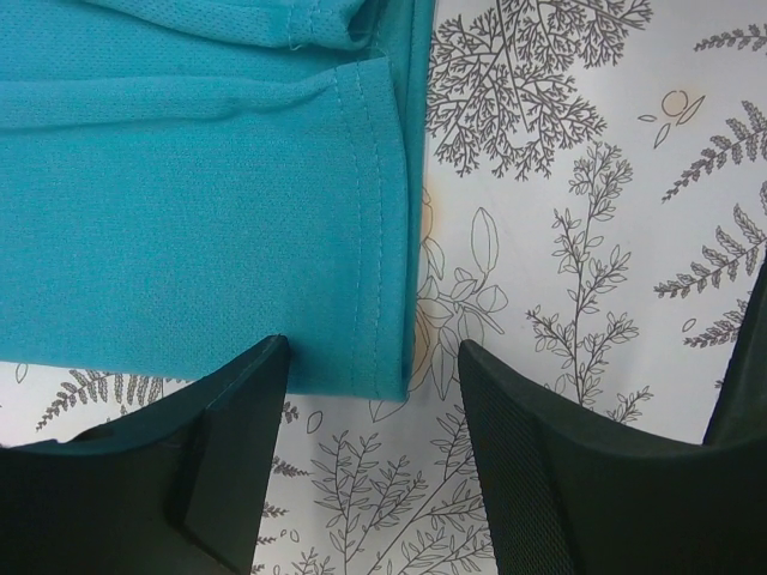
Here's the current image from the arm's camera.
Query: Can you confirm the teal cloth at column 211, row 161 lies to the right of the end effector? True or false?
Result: False.
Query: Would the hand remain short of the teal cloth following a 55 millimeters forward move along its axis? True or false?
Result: False.
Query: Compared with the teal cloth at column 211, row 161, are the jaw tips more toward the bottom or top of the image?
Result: Bottom.
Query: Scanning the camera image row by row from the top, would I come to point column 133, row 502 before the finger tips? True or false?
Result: False.
